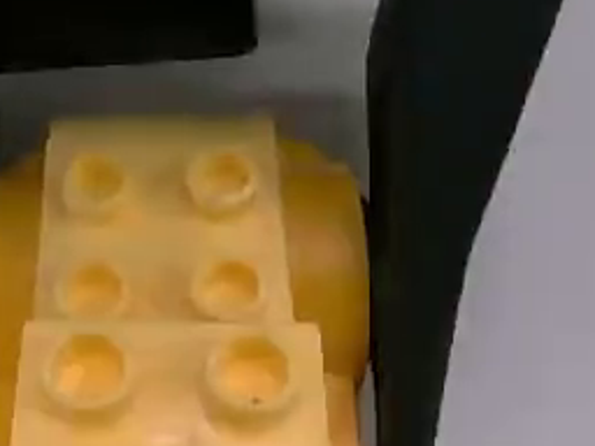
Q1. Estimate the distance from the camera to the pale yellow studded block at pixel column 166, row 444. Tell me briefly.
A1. Around 9.0 cm.

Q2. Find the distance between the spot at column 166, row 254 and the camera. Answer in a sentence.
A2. The spot at column 166, row 254 sits about 11.3 cm away.

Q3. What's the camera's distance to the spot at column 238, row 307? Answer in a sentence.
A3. I'd say 10.9 cm.

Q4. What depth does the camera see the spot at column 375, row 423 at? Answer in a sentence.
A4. The camera is 14.2 cm from the spot at column 375, row 423.

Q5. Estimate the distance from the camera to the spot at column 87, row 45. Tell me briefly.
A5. 16.0 cm from the camera.

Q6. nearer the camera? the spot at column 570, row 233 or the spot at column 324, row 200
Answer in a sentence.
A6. The spot at column 324, row 200 is the nearer one.

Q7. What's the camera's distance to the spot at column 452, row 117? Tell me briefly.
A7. Estimated at 11.1 cm.

